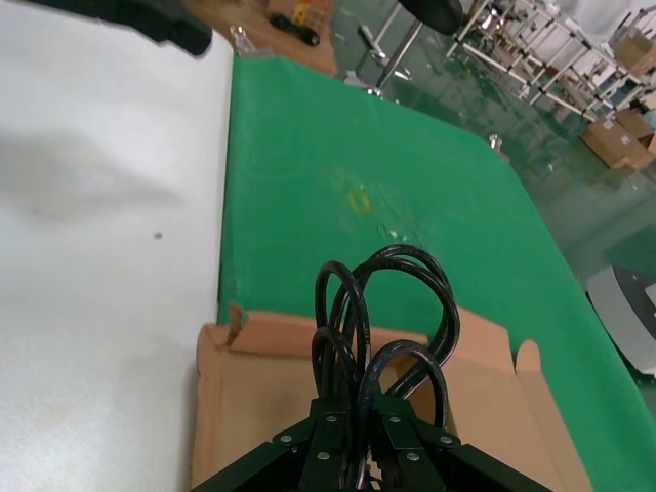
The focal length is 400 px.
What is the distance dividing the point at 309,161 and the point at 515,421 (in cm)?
39.0

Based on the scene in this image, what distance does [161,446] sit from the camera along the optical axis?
273mm

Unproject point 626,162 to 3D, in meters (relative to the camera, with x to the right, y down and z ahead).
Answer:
(3.152, -0.914, 4.219)

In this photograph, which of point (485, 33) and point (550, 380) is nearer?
point (550, 380)

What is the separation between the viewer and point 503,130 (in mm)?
3444

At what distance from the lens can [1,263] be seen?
0.973 feet

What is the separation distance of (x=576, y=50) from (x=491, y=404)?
522.3 centimetres

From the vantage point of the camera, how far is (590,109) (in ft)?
15.06

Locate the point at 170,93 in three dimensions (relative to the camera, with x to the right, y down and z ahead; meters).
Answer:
(-0.198, -0.192, 0.495)

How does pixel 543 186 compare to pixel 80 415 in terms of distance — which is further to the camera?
pixel 543 186

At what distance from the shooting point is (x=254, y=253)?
40.0 centimetres

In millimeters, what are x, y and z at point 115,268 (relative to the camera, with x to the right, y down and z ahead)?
(-179, 16, 333)

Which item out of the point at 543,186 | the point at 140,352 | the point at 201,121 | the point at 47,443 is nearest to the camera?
the point at 47,443

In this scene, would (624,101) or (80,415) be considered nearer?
(80,415)

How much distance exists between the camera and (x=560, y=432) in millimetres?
453

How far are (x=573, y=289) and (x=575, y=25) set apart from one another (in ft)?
14.30

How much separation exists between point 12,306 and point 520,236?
2.244ft

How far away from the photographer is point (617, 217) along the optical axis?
11.175ft

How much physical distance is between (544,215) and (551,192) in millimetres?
424

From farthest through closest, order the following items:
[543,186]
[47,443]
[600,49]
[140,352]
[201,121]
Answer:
[600,49] > [543,186] > [201,121] > [140,352] > [47,443]

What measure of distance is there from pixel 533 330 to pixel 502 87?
4.30m

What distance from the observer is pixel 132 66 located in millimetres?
493

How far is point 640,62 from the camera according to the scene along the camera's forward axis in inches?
150.49
